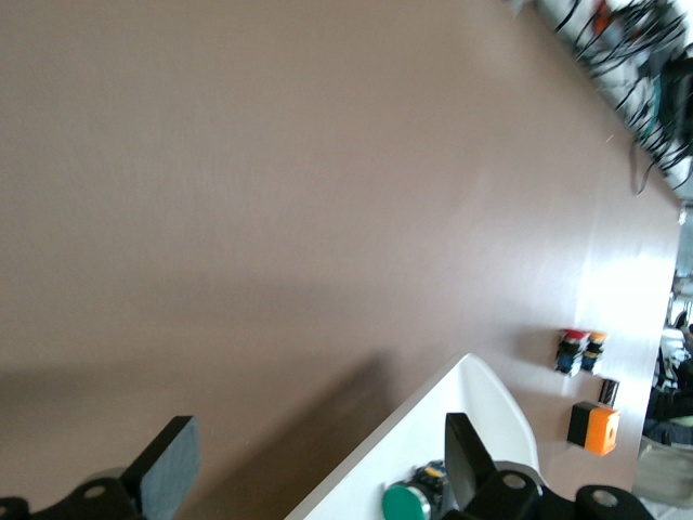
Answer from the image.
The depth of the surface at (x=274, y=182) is 310 mm.
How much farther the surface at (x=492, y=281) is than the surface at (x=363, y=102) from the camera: 189 mm.
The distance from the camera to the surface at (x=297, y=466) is 359 mm.
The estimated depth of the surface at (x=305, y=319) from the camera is 346 mm.
